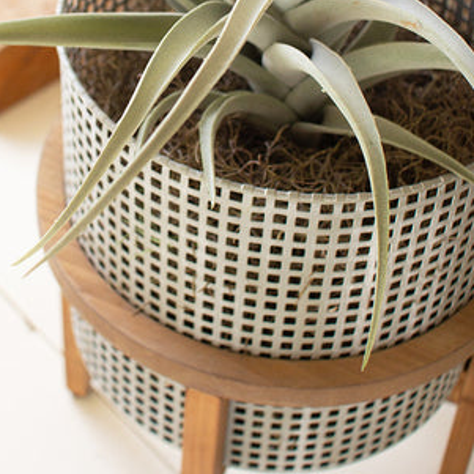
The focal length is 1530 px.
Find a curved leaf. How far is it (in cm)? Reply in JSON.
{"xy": [364, 136], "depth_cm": 82.5}
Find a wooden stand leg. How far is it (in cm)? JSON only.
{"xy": [73, 358], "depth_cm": 126.4}
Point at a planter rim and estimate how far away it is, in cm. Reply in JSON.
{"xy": [251, 186], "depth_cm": 89.8}
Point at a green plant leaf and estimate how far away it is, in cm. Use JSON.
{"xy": [49, 32], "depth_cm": 89.7}
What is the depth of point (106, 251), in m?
1.022
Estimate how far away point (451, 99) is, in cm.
105.5
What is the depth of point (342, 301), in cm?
94.5
